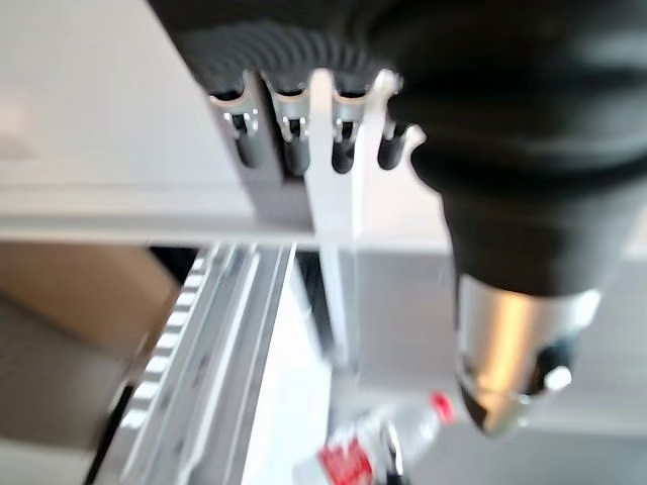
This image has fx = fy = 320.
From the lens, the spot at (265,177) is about 320 mm away.
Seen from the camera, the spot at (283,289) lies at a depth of 494 mm.
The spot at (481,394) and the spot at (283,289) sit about 398 mm from each other.
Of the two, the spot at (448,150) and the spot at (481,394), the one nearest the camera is the spot at (448,150).
